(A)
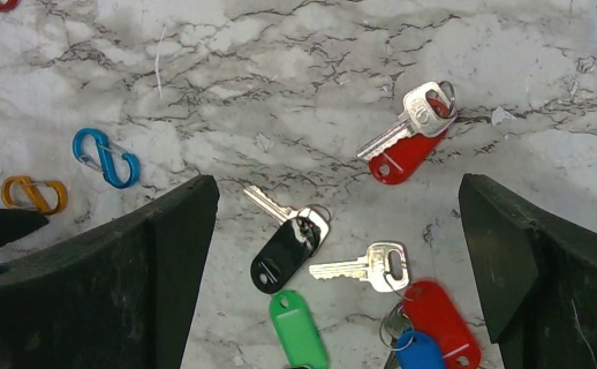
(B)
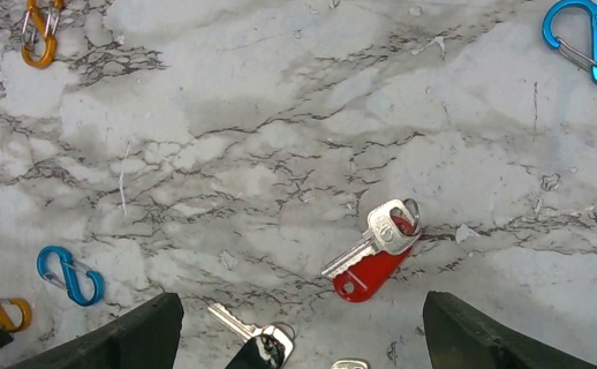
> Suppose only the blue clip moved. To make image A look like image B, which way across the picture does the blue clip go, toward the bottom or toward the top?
toward the bottom
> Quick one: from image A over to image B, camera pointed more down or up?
up
